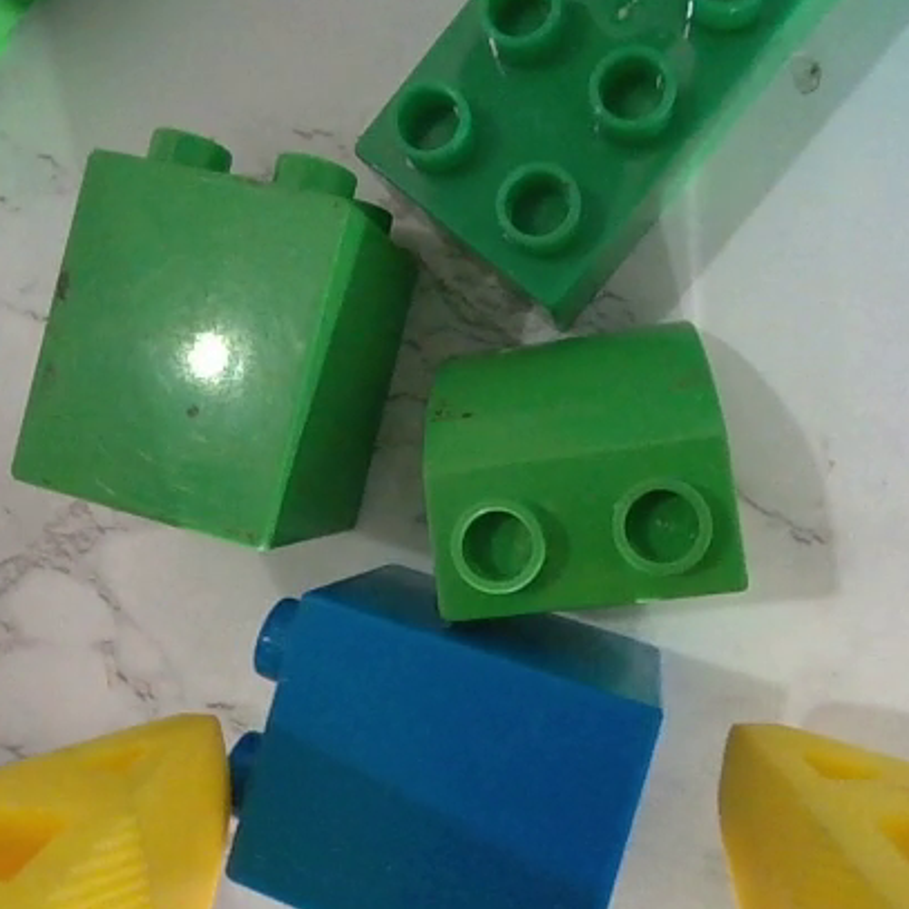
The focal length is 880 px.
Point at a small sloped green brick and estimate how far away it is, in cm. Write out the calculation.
Pixel: (581, 479)
Endpoints: (425, 495), (728, 454)
Size in the image = √((728 - 425)² + (495 - 454)²) = 306 px
Physical size ≈ 3.1 cm
Depth = focal length × physical size / size in the image = 880 × 3.1 / 306 = 8.9 cm
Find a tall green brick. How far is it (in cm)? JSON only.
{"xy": [204, 345], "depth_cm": 9.4}
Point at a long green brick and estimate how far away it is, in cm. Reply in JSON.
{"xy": [628, 65], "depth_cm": 9.6}
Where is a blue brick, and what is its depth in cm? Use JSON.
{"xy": [436, 769], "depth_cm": 8.7}
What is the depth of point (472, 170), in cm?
10.1
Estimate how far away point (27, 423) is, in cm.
9.7
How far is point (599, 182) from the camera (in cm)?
9.9
